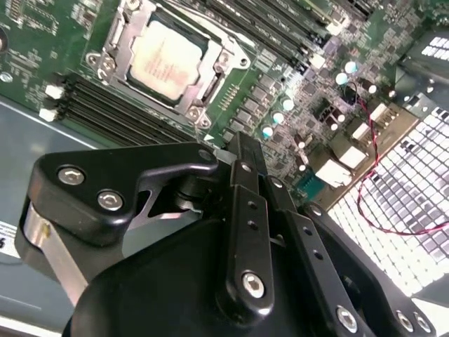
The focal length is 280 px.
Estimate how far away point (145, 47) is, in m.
0.188
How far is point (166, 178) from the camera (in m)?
0.097
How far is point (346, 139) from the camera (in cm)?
21.3
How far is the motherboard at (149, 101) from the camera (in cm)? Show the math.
Real size ~ 28.8 cm
Opposite edges: (15, 101), (389, 101)
Size in the image = 389 - 15 = 374 px
Depth = focal length * real size / size in the image = 280 * 28.8 / 374 = 21.6 cm
